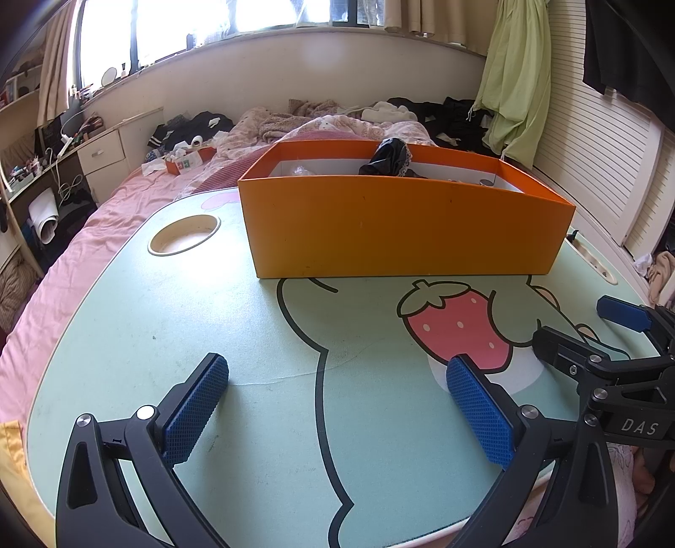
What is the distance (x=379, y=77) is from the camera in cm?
98.2

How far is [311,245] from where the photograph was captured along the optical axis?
0.15m

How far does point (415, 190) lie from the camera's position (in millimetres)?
125

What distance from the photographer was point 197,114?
1040 millimetres

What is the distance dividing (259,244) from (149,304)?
0.301ft

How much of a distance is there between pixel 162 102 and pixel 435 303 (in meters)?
1.66

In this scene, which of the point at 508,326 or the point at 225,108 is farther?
the point at 225,108

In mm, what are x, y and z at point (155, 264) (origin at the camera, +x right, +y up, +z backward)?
(-153, 16, -181)

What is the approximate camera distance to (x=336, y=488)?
74 millimetres

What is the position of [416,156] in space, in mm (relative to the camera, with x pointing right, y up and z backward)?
(80, 125, -228)

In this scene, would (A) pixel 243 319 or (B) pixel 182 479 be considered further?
(A) pixel 243 319

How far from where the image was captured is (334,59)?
917 mm

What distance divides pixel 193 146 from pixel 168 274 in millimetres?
1034

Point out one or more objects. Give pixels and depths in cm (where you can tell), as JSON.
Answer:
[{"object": "bench", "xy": [177, 321], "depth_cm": 13.5}, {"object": "pink bed", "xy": [127, 194], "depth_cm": 73.1}, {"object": "green garment", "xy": [515, 76]}]

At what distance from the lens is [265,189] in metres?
0.12

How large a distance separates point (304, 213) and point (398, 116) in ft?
3.30

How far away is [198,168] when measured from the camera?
2.798ft

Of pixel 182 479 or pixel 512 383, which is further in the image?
pixel 512 383
